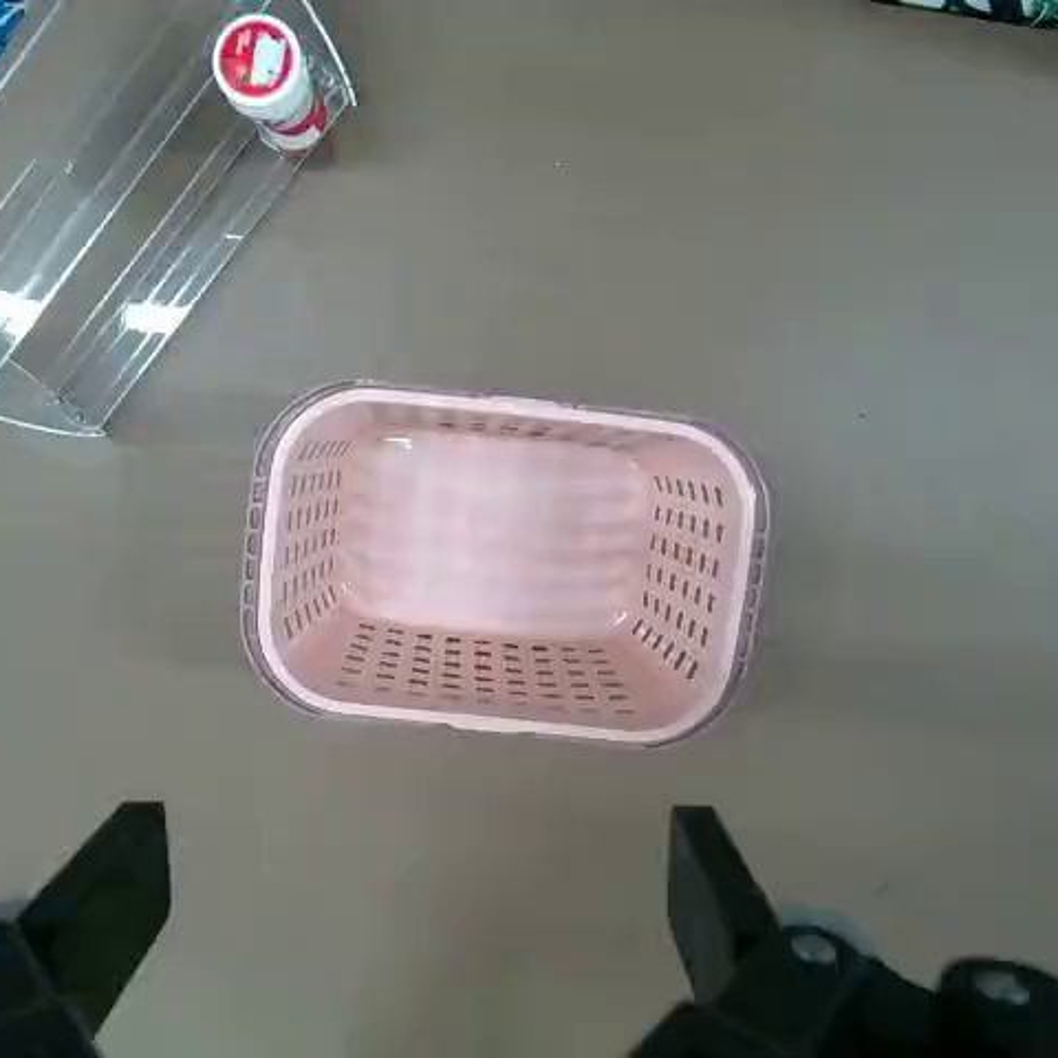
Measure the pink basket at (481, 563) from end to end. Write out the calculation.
True span ~ 29.8 cm
Endpoints: (247, 539), (758, 590)
Span in the image = sqrt((758 - 247)**2 + (590 - 539)**2) = 514 px
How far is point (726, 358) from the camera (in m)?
0.657
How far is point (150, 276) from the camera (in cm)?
63.4
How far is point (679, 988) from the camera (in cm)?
72.3
